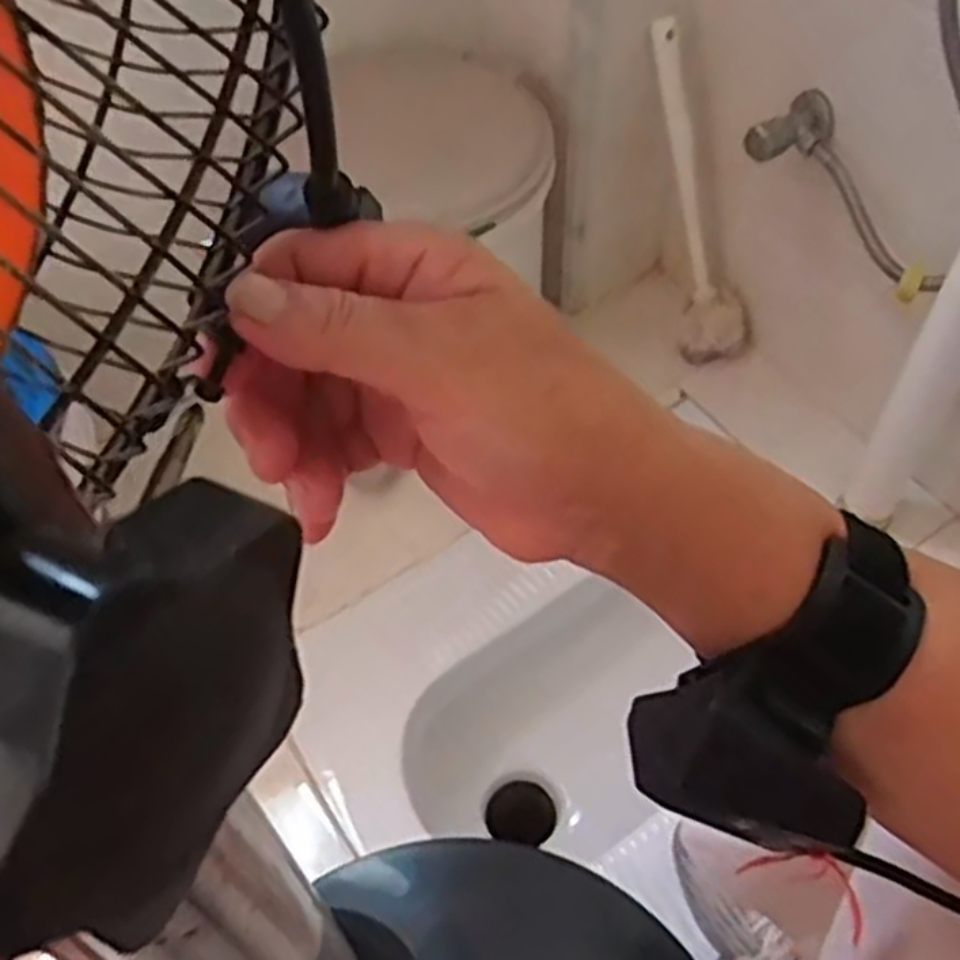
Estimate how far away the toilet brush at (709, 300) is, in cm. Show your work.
Edge pixels: (675, 17), (707, 363)
Real span across the line of sight ≈ 36.6 cm
Apparent span = √((707 - 675)² + (363 - 17)²) = 347 px
Focal length ≈ 970 px
Depth = focal length · real span / apparent span = 970 · 36.6 / 347 = 102.3 cm
